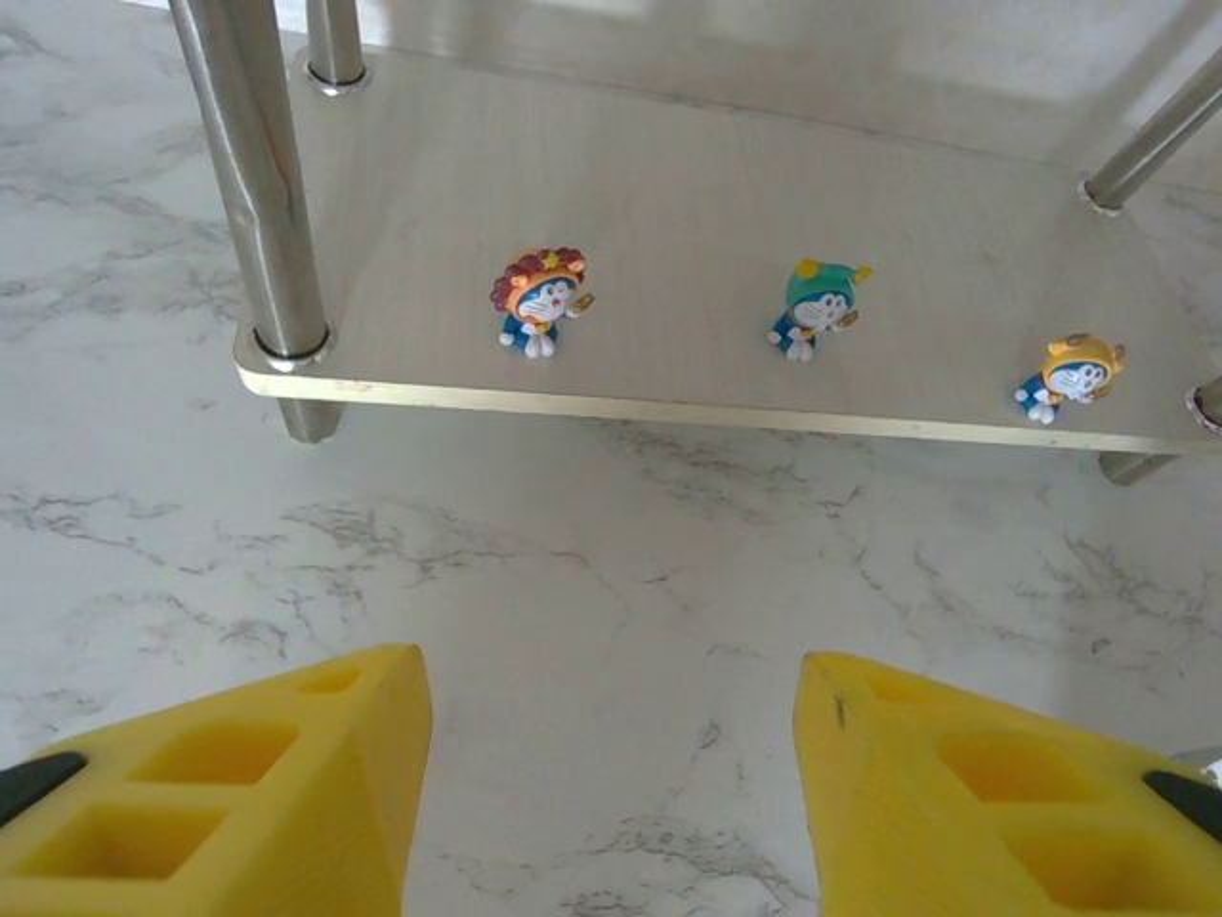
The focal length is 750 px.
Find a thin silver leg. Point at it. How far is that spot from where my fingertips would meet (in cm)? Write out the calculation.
Where the fingertips would meet: pixel (615, 688), depth: about 9.5 cm
Thin silver leg: pixel (231, 39), depth: about 17.7 cm
Ahead = object depth - fingertip depth = 17.7 - 9.5 = 8.2 cm
Right of the fingertips: about -9.1 cm
Down from the fingertips: about -12.9 cm
Straight-line distance = sqrt(ahead^2 + right^2 + down^2) = sqrt(8.2^2 + (-9.1)^2 + (-12.9)^2) = 17.8 cm
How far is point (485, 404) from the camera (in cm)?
30.1
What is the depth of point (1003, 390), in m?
0.366
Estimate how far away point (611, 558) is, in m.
0.346
